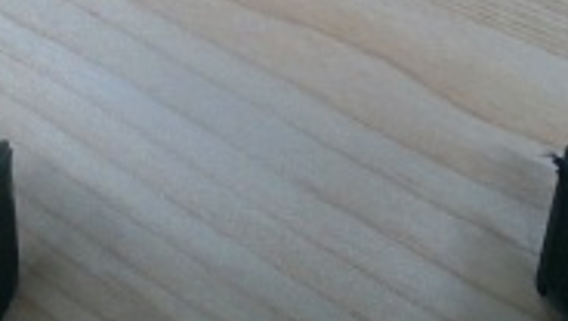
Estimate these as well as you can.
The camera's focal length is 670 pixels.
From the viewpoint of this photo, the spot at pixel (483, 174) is 11.6cm away.
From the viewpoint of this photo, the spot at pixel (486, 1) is 13.2cm away.
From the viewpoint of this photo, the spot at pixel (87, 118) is 11.3cm away.
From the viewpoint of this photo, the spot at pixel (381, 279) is 10.6cm away.
